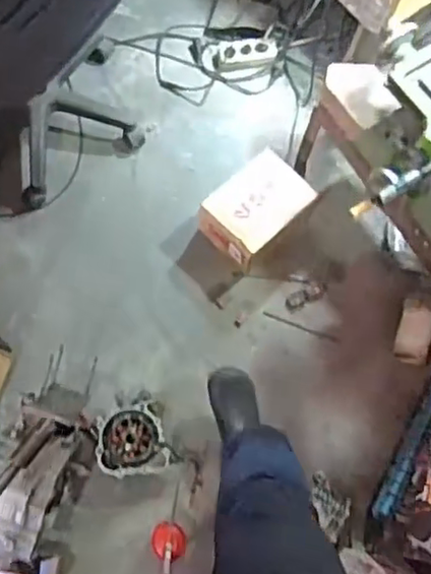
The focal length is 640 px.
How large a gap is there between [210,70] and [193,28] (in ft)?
0.587

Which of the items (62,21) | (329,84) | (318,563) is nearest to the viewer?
(318,563)

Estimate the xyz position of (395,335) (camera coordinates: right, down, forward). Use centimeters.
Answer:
(45.5, 12.5, 169.8)

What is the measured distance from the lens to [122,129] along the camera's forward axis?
1.790 metres

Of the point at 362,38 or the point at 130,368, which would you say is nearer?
the point at 130,368

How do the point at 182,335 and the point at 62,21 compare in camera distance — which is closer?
the point at 62,21

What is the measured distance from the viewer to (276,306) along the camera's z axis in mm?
1680

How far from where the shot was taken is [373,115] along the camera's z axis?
149.5cm

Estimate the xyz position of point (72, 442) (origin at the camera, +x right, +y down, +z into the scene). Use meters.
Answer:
(-0.310, 0.337, 1.357)

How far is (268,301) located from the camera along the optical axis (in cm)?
167.9

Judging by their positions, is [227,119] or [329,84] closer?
[329,84]

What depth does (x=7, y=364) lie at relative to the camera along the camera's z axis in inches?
59.20

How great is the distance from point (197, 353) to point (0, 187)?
0.728 meters

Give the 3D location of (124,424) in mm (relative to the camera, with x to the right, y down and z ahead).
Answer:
(-219, 328, 1512)

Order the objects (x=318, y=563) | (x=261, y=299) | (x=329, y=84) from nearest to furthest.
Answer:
(x=318, y=563) < (x=329, y=84) < (x=261, y=299)

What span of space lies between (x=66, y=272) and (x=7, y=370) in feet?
1.170

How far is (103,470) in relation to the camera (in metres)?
1.444

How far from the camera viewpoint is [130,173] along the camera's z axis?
5.913 feet

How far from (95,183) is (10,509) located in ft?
3.061

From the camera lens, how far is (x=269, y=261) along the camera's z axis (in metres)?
1.683

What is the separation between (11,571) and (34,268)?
0.784 metres

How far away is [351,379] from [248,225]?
0.487 m

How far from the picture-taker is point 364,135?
4.693 feet
